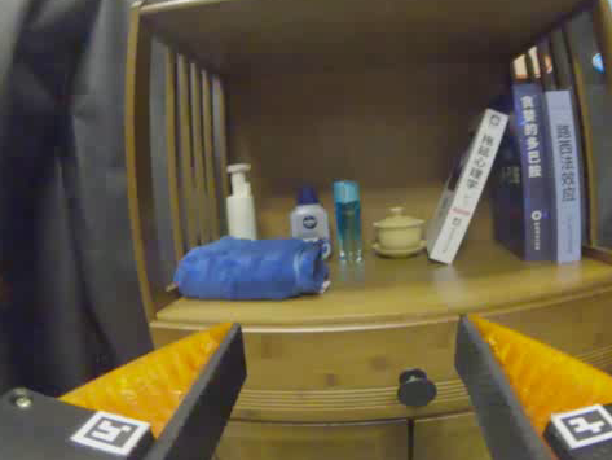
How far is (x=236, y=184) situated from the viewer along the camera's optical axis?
0.667 meters

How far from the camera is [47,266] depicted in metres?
0.728

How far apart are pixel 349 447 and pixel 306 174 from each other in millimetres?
524

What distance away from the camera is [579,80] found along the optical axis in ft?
1.473

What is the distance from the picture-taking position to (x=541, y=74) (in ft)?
1.770

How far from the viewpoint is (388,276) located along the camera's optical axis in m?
0.558

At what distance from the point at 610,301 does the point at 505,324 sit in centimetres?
13.0

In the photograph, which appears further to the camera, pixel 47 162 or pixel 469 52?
pixel 47 162

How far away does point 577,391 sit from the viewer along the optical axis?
0.278 feet

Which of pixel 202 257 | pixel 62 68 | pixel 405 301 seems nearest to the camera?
pixel 405 301

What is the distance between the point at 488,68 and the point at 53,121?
884 millimetres

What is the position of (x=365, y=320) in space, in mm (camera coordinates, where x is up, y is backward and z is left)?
(-106, -416, -57)

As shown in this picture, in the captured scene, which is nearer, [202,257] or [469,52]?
[202,257]

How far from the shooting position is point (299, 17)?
0.456 m

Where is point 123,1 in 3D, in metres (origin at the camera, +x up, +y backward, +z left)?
(0.563, -0.765, 0.437)

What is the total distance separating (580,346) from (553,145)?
0.953 ft

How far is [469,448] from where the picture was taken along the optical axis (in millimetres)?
420
